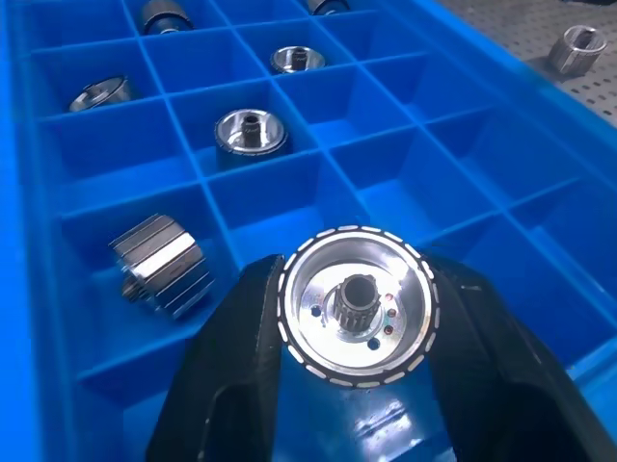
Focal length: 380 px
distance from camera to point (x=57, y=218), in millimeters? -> 123mm or so.
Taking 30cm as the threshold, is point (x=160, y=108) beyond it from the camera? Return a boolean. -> false
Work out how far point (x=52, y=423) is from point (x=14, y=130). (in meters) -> 0.095m or so.
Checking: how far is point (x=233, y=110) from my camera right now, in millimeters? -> Depth: 186mm.
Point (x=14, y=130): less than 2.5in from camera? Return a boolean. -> false
